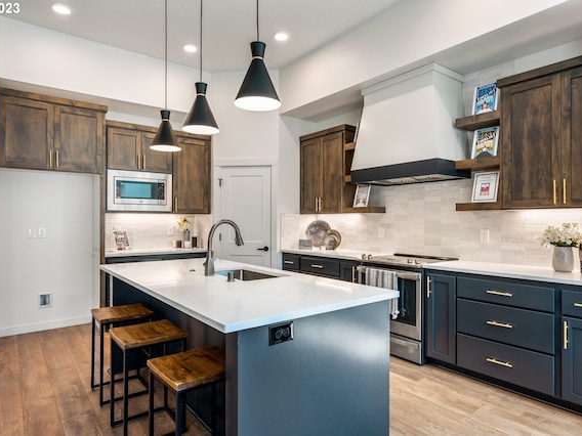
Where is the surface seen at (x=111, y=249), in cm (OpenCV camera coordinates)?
(-229, 40, 506)

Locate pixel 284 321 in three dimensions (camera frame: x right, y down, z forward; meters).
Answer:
(-0.03, 0.46, 1.72)

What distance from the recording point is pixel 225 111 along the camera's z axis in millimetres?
5318

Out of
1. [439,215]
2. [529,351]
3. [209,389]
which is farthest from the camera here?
[439,215]

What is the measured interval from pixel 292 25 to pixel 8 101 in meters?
2.97

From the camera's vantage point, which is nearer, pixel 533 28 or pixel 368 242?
pixel 533 28

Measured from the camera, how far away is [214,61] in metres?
5.00

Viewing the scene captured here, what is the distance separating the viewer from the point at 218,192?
540 centimetres

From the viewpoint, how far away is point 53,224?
186 inches

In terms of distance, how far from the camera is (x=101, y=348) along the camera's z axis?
278 centimetres

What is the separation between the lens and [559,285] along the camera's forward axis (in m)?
2.59

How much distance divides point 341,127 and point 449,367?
2.85m

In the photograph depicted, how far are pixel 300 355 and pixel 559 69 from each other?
9.05 ft

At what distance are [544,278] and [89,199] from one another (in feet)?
16.1

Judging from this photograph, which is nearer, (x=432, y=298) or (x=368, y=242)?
(x=432, y=298)

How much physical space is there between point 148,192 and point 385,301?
3.83 m

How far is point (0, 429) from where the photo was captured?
2.44 metres

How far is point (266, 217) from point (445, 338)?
8.98 feet

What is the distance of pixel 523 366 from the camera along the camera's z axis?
277 cm

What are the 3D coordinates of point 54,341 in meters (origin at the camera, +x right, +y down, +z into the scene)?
(-2.49, 1.30, 4.20)

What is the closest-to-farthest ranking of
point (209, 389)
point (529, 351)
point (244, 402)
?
point (244, 402), point (209, 389), point (529, 351)

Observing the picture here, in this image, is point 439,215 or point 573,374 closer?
point 573,374

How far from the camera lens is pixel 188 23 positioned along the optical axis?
13.2ft
